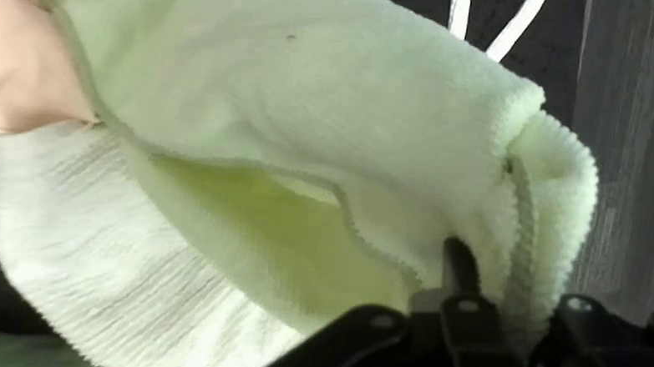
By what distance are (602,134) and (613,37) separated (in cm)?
28.6

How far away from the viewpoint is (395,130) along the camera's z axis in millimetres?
155

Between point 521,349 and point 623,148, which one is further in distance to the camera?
point 623,148

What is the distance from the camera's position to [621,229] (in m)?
1.938

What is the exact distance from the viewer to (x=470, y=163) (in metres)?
0.143

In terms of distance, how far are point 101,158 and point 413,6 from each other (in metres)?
0.244

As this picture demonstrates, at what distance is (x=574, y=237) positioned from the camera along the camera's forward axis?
12.6cm

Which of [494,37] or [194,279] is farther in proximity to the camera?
[494,37]

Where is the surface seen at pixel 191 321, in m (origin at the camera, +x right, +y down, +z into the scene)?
(-0.073, 0.075, 0.338)

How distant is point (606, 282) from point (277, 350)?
191.2 centimetres

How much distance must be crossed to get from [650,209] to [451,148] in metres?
2.107

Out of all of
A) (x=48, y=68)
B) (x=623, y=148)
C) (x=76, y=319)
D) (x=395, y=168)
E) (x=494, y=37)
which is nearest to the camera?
(x=395, y=168)

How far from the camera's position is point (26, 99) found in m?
0.279

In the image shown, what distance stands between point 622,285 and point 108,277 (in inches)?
81.60

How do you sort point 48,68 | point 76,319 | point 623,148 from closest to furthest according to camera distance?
1. point 48,68
2. point 76,319
3. point 623,148

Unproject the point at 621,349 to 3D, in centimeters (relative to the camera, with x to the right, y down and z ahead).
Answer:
(5.0, 2.8, 10.0)

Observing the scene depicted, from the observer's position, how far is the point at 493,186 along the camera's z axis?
0.457ft

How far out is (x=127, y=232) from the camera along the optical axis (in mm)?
310

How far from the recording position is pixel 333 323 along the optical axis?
0.391ft

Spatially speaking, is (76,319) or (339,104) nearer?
(339,104)

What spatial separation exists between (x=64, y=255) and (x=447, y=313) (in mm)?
239

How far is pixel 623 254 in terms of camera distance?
1.985m

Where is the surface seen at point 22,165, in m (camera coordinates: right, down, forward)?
(-0.130, -0.008, 0.277)
